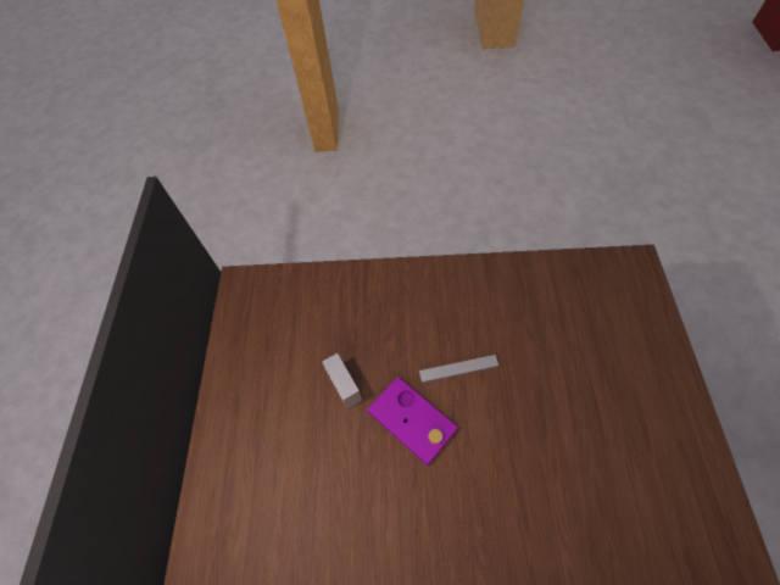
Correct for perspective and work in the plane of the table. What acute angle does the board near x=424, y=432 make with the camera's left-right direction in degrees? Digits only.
42
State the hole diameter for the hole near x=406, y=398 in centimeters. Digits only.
3.8
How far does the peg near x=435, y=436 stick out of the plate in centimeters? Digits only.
1.3
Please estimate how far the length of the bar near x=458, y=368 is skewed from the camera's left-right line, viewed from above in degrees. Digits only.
11
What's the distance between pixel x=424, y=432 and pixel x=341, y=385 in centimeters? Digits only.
20.2
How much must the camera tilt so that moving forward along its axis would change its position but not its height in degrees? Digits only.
60
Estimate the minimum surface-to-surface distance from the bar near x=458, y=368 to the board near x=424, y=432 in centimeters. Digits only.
2.8
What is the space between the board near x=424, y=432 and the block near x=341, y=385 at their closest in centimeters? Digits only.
2.7
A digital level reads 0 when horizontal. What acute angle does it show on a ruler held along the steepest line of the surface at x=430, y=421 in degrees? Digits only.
0
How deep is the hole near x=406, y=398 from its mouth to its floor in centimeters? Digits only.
1.4
